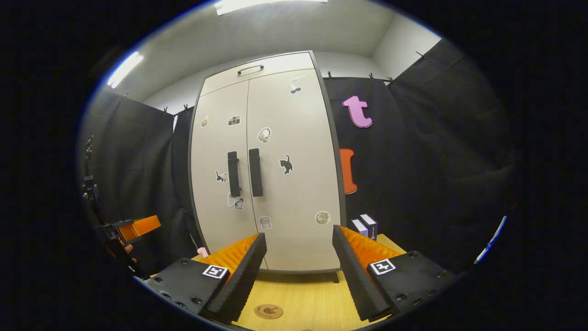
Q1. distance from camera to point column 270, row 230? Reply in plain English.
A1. Its depth is about 413 mm.

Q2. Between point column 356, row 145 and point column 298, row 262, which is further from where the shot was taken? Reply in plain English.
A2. Point column 356, row 145.

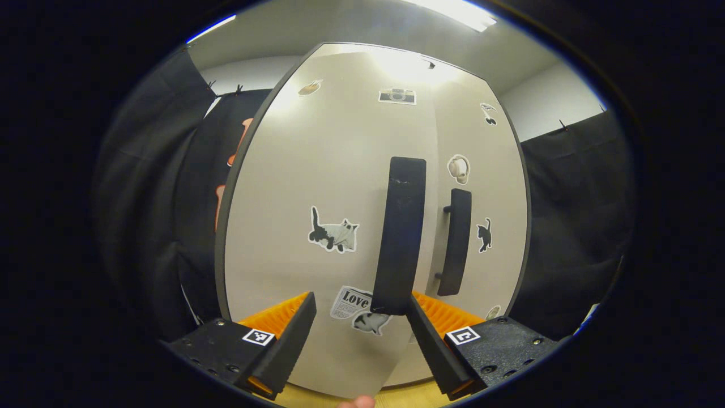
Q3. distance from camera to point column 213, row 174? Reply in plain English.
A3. Its depth is about 633 mm.

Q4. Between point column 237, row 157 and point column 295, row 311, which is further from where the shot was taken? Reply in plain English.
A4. Point column 237, row 157.

